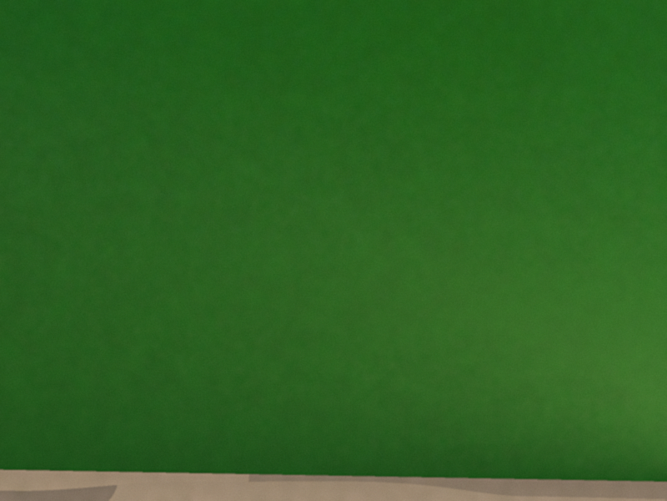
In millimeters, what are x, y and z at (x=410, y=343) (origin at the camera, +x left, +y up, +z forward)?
(-18, -22, 455)

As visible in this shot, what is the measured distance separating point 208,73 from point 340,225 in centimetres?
4.7

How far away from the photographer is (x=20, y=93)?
43.9 cm

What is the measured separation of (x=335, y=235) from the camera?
0.45 m

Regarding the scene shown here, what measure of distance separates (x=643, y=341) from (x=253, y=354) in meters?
0.09

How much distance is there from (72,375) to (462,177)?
0.343 feet

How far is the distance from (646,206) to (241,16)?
10.4 centimetres

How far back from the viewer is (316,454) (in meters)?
0.46

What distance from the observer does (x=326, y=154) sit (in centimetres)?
44.2

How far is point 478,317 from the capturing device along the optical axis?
0.45 metres

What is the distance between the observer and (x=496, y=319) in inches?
17.84

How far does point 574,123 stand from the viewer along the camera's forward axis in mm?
440

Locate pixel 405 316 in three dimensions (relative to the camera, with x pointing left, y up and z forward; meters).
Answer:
(-0.017, -0.016, 0.453)

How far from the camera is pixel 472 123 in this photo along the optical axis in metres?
0.44

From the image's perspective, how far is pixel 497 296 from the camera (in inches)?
17.78

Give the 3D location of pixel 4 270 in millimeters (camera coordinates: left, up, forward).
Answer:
(78, -5, 451)

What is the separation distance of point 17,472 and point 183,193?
81 mm

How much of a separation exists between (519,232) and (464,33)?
4.9cm
